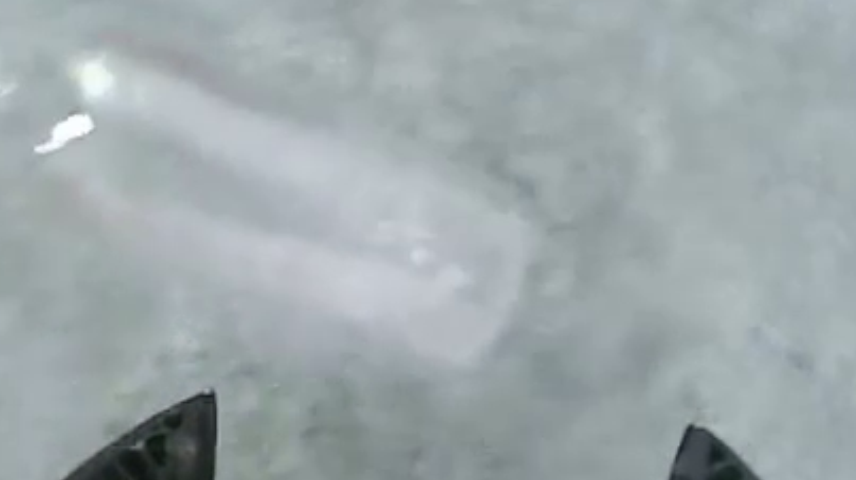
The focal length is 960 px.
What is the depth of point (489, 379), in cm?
23.3
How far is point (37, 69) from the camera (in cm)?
19.1
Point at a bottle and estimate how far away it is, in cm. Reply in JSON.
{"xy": [109, 143], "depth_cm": 19.7}
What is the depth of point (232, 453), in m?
0.213
